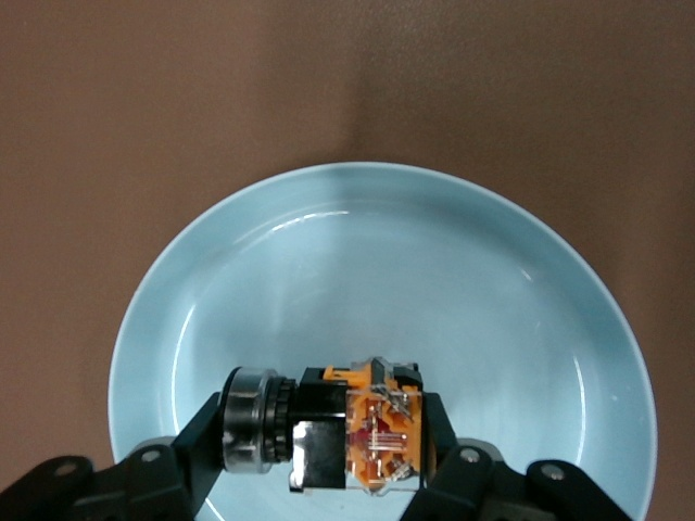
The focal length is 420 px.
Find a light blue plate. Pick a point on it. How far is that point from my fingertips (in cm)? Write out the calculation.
Where the fingertips would meet: pixel (324, 424), depth ~ 16.4 cm
Light blue plate: pixel (339, 265), depth ~ 15.8 cm
Forward = object depth - fingertip depth = 15.8 - 16.4 = -0.6 cm
Right of the fingertips ~ 0.6 cm
Down from the fingertips ~ -6.2 cm
Straight-line distance = sqrt(forward**2 + right**2 + down**2) = sqrt((-0.6)**2 + 0.6**2 + (-6.2)**2) = 6.3 cm
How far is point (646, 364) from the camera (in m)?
0.15
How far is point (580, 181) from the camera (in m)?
0.14
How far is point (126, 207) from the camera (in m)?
0.17
